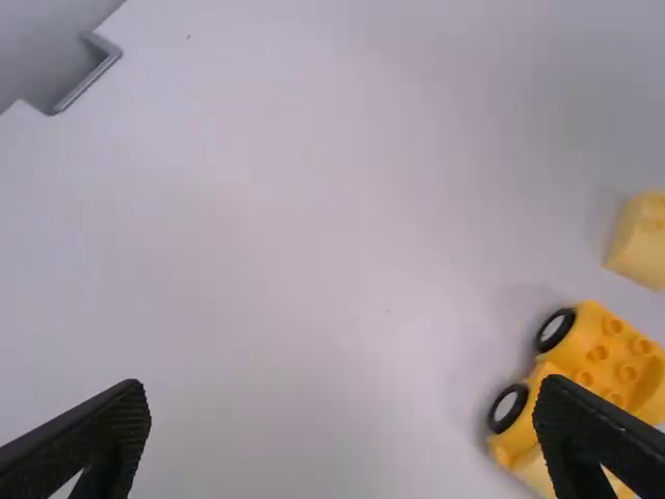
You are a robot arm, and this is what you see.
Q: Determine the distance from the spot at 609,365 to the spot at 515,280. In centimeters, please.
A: 6.2 centimeters
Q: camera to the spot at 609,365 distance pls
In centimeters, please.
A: 19.8 centimeters
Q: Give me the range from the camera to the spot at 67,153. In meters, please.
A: 0.250 meters
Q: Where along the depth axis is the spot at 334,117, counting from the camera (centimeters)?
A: 26.3 centimeters
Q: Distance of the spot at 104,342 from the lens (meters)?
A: 0.215 meters
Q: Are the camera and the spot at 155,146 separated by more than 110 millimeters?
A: Yes
